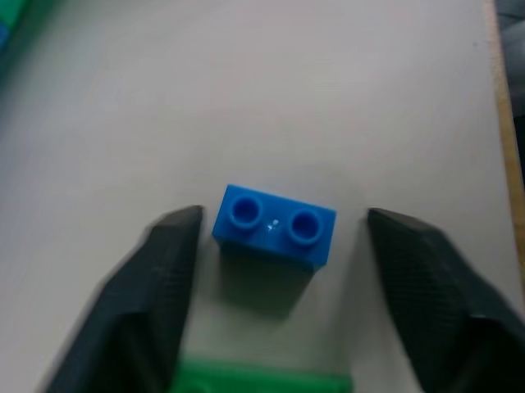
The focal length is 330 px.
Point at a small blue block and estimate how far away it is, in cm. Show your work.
Position in the image: (257, 223)
Edges: (217, 215), (329, 243)
Size in the image = √((329 − 217)² + (243 − 215)²) = 115 px
Actual size ≈ 3.1 cm
Distance from the camera = focal length × actual size / size in the image = 330 × 3.1 / 115 = 8.9 cm
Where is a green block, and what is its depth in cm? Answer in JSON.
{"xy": [198, 376], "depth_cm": 8.3}
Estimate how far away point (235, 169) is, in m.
0.110
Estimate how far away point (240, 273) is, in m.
0.100
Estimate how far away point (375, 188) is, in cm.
10.6
